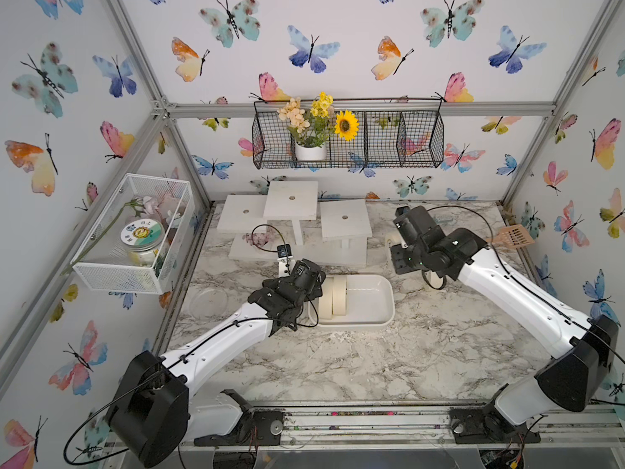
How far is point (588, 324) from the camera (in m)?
0.436
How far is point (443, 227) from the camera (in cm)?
115.6
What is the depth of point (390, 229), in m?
1.156
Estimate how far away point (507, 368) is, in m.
0.845
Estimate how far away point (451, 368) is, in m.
0.847
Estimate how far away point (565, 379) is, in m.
0.433
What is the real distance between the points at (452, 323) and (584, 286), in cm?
37.1
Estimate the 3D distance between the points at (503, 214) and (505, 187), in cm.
10.6
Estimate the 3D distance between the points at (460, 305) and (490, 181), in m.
0.523
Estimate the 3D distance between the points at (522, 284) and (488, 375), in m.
0.480
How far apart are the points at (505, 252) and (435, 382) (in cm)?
52.4
